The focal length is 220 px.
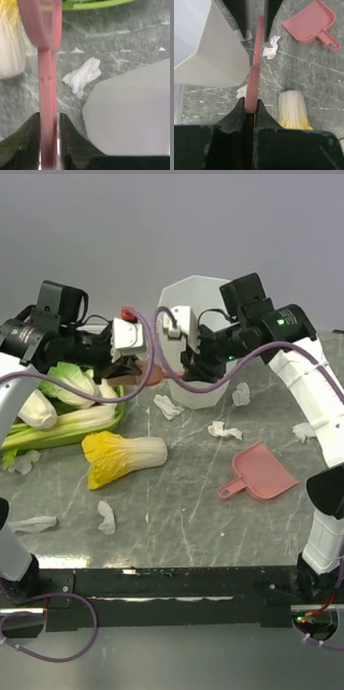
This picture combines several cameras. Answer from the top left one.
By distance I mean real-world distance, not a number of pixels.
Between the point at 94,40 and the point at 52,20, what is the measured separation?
0.341 metres

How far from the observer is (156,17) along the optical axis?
1.687 ft

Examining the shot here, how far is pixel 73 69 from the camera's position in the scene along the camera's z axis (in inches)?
17.81

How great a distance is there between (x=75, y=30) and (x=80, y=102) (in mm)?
146

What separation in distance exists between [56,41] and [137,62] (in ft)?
1.238

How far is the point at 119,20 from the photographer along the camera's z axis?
0.485 metres

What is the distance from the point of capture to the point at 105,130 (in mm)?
325

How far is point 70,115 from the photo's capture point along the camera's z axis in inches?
17.75

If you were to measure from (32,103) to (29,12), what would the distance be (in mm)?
343

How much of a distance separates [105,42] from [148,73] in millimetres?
211

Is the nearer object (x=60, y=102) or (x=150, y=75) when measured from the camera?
(x=150, y=75)

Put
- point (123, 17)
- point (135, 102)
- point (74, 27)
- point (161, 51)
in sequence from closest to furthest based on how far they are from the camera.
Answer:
point (135, 102)
point (74, 27)
point (123, 17)
point (161, 51)

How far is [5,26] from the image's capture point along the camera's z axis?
0.336m

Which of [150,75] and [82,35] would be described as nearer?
[150,75]

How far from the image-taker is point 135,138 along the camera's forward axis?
233mm

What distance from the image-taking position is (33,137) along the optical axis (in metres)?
0.106

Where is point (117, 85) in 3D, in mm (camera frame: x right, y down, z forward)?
(46, 1, 330)

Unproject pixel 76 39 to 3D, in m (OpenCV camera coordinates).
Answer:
(-0.017, -0.092, 0.454)

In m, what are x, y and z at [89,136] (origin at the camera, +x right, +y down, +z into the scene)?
(0.008, 0.103, 0.442)

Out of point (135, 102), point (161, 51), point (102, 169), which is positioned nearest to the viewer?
point (102, 169)

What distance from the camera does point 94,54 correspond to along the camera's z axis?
1.534 feet

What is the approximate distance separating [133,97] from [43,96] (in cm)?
14.7

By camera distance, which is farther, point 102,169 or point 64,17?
point 64,17
